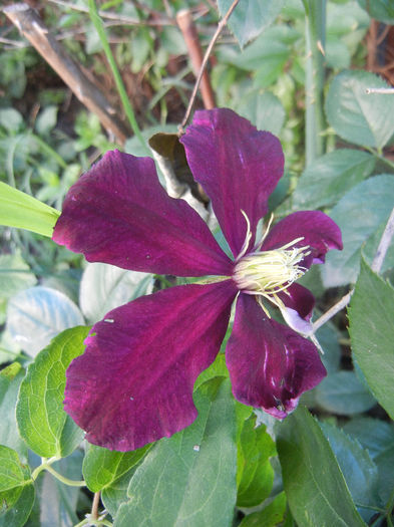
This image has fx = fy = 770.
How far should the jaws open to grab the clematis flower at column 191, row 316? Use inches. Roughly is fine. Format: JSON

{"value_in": 4}

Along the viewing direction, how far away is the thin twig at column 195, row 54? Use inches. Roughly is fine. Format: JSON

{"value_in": 15}

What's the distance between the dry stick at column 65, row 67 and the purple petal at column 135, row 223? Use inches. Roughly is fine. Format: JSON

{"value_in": 6}

